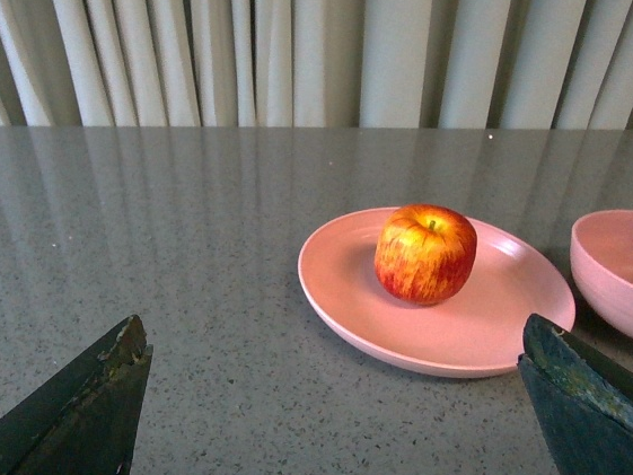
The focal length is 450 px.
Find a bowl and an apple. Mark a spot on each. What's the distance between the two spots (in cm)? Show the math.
Bowl: at (608, 242), depth ~ 35.8 cm
Apple: at (425, 253), depth ~ 29.8 cm
Gap across the image ~ 16.6 cm
Depth gap = 35.8 - 29.8 = 6.0 cm
Straight-line distance = sqrt(gap across the image**2 + depth gap**2) = sqrt(16.6**2 + 6.0**2) = 17.7 cm
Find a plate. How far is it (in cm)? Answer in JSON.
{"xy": [468, 335], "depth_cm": 30.7}
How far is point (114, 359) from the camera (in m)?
0.082
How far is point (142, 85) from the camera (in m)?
0.685
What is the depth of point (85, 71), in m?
0.675
